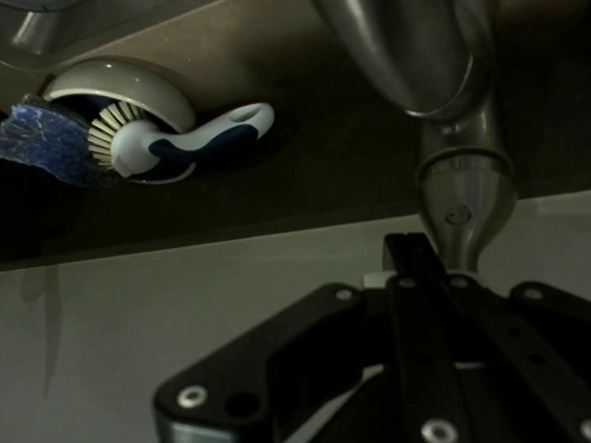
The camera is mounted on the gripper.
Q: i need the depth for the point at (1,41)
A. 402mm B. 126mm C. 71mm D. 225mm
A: A
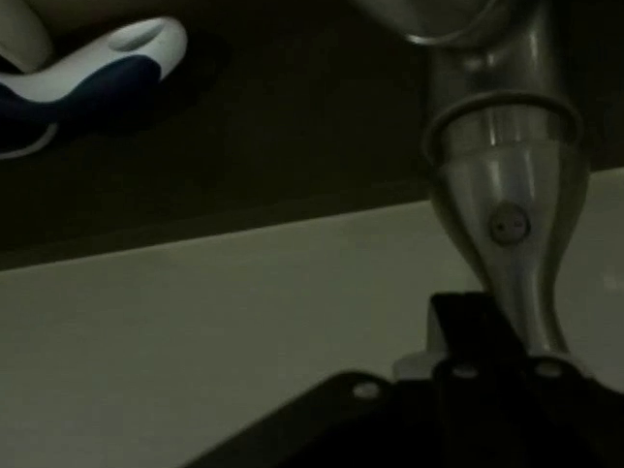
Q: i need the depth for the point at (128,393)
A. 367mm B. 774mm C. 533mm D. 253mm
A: A
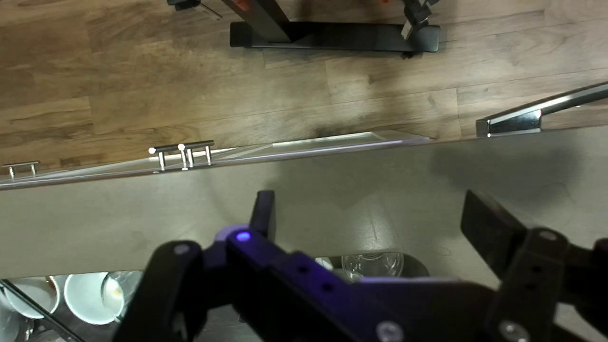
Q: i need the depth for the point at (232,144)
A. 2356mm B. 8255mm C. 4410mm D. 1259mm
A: D
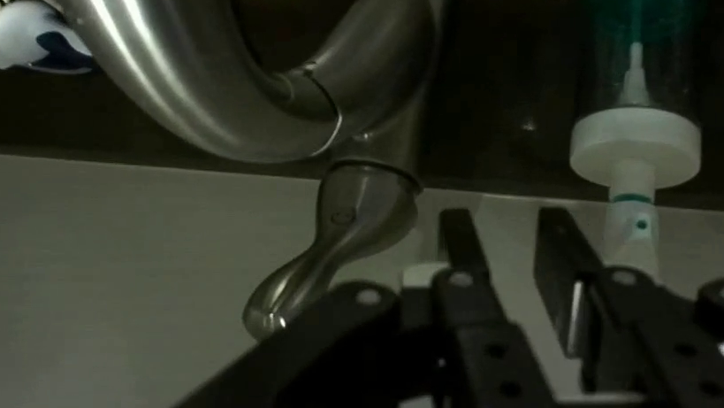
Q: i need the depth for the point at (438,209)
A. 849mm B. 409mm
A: B
